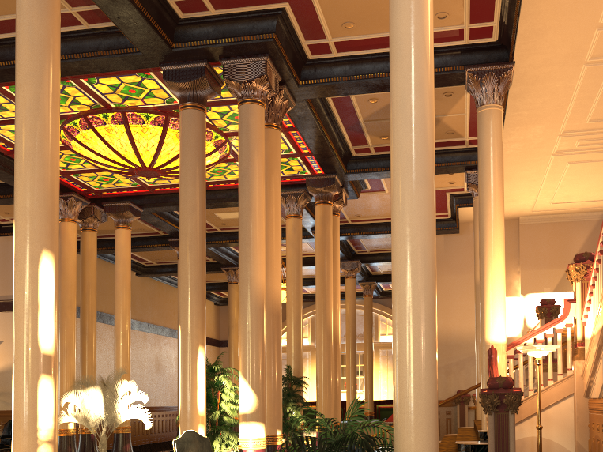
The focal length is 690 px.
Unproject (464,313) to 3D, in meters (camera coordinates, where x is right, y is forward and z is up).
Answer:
(4.55, 18.85, -2.36)

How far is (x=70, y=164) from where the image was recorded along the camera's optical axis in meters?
14.7

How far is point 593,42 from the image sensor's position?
10051 millimetres

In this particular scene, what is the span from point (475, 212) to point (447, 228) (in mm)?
4749

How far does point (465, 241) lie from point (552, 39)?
32.2 ft

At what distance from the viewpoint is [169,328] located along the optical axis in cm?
2681

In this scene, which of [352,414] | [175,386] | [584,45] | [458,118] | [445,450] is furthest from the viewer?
[175,386]

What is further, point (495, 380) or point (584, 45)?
point (584, 45)

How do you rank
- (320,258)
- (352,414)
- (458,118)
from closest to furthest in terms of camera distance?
(352,414) → (458,118) → (320,258)

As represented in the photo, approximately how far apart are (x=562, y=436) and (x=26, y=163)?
707 cm

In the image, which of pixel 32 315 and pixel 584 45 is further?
pixel 584 45

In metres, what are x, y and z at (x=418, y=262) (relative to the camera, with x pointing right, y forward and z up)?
(0.89, 5.24, -0.27)

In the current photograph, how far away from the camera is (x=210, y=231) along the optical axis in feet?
65.3

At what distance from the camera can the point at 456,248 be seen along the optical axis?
19.3 metres

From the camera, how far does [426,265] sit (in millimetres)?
5247

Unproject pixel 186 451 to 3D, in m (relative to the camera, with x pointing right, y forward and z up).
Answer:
(-1.23, 7.26, -2.42)

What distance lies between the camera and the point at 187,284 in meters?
9.33

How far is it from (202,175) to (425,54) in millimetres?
4743

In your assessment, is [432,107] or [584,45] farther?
[584,45]

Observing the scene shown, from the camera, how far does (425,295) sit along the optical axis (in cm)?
518

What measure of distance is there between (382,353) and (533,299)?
41.4ft

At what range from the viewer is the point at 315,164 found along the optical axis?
574 inches

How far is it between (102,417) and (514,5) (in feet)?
37.0
